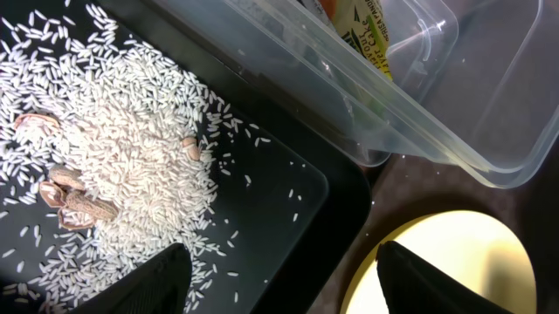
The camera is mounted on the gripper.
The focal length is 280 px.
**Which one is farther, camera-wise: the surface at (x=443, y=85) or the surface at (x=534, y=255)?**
surface at (x=534, y=255)

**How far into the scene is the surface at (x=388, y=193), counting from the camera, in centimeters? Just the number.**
22.1

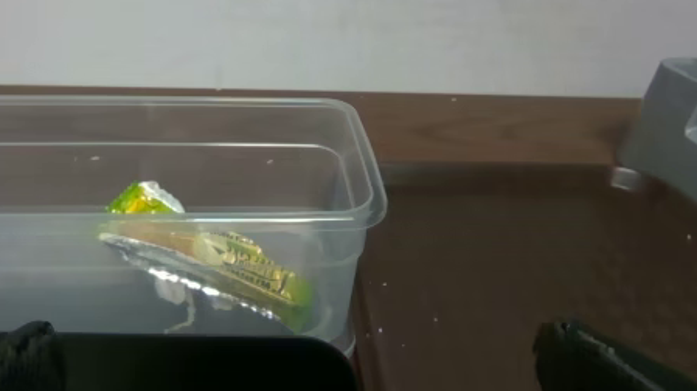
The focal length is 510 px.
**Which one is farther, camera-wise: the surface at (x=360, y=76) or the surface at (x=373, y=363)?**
surface at (x=360, y=76)

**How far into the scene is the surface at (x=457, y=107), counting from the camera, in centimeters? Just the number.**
60.3

